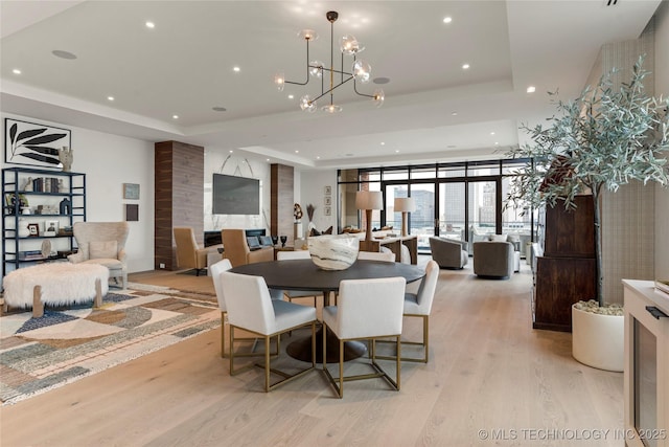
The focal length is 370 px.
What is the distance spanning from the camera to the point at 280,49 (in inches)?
155

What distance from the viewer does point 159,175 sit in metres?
7.77

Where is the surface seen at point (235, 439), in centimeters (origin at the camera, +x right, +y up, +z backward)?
(-51, -112, -192)

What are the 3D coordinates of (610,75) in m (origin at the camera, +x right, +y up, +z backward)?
(2.47, 1.32, -3.30)

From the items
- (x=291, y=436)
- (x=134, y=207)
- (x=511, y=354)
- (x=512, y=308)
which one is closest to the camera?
(x=291, y=436)

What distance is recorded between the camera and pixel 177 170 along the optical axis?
25.3 ft

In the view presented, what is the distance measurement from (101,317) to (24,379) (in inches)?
62.0

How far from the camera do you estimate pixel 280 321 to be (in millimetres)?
2512

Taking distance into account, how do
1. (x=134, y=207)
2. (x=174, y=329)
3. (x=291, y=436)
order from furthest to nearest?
(x=134, y=207) → (x=174, y=329) → (x=291, y=436)

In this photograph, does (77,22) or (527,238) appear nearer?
(77,22)

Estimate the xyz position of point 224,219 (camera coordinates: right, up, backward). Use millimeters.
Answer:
(-2880, 109, -9648)

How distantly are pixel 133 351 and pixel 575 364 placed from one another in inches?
142

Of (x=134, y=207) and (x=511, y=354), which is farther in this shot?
(x=134, y=207)

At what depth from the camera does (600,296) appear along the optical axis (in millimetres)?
2994

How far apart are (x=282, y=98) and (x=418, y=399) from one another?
4607mm

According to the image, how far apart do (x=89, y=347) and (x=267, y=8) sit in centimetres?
330

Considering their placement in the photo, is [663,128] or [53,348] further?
[53,348]

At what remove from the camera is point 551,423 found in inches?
81.5

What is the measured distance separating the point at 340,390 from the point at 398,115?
454 cm

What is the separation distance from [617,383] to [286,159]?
30.5 feet

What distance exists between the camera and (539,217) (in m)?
8.04

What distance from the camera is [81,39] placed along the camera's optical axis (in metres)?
3.74

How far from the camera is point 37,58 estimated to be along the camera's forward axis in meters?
4.16
